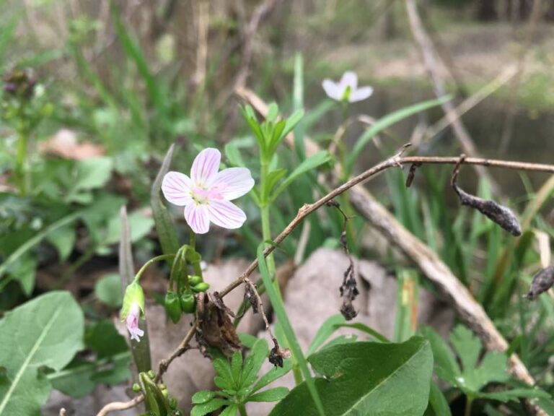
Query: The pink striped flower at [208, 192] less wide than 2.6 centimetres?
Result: yes
